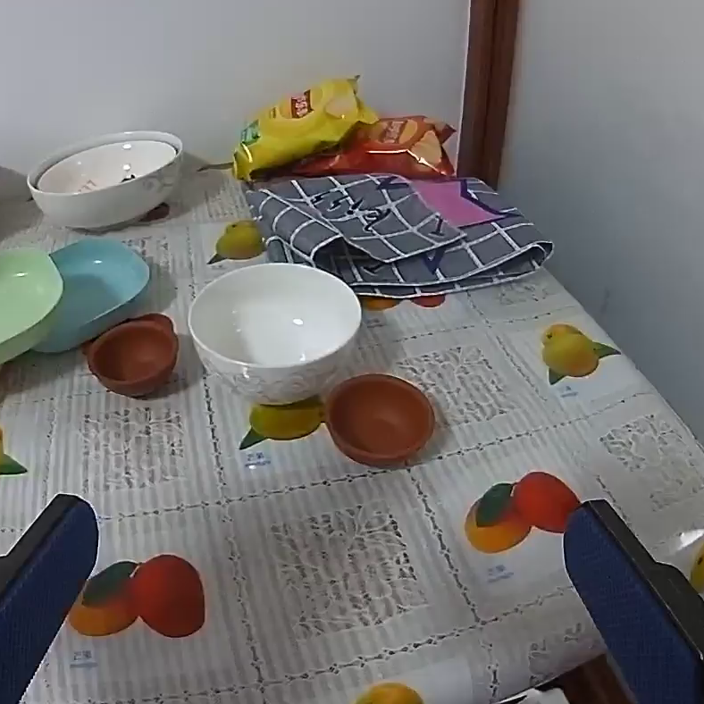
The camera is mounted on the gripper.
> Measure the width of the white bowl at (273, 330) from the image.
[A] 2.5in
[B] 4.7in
[B]
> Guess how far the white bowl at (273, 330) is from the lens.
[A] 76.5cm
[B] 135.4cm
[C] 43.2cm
[C]
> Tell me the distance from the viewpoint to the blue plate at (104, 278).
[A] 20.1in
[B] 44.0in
[A]
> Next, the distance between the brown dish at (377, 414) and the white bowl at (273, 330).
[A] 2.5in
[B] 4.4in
[B]
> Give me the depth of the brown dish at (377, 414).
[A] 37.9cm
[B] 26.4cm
[A]
